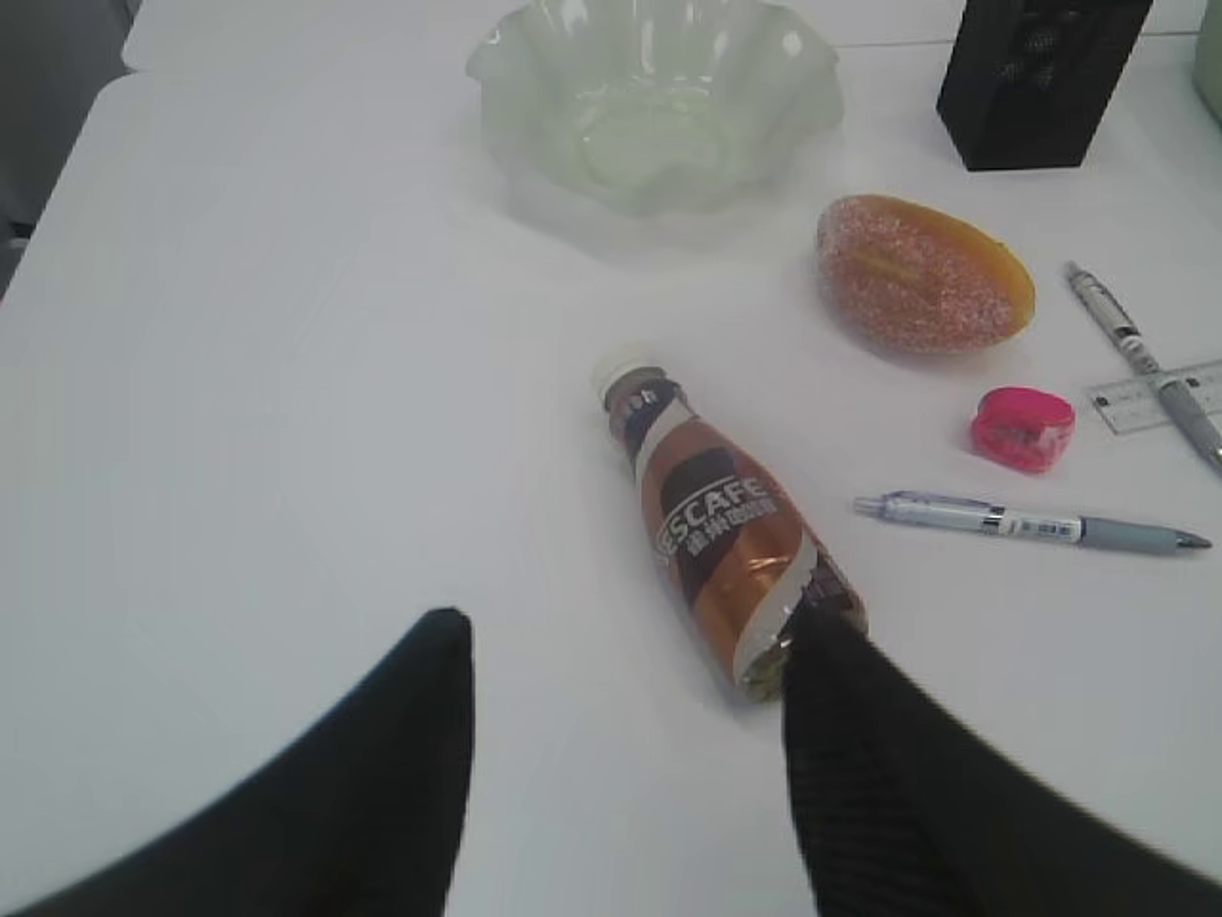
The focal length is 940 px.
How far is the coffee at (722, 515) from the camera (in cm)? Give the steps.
Real size: about 5.4 cm
Edge pixels: (659, 559), (774, 480)
Apparent size = sqrt((774 - 659)^2 + (559 - 480)^2) = 140 px
Depth = focal length * real size / apparent size = 940 * 5.4 / 140 = 36.3 cm
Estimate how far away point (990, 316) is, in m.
0.443
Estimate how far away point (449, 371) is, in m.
0.474
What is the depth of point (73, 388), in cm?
46.5
